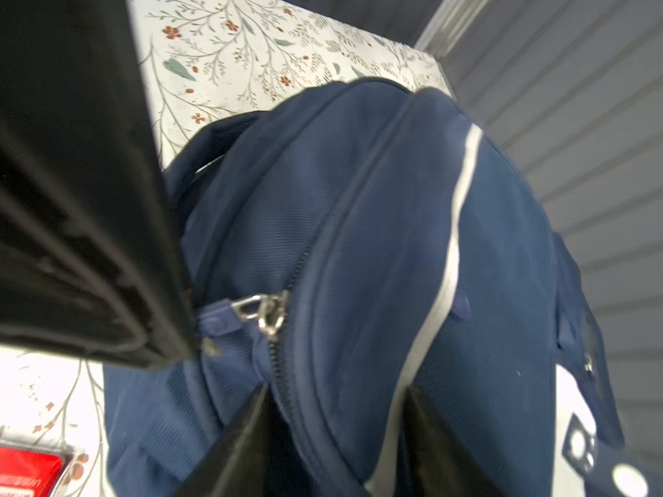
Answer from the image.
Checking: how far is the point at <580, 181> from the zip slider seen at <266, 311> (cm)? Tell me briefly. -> I get 50.2 cm.
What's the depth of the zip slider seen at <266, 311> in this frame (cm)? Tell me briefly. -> 8.7 cm or so.
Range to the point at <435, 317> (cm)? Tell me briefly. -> Close to 10.9 cm.
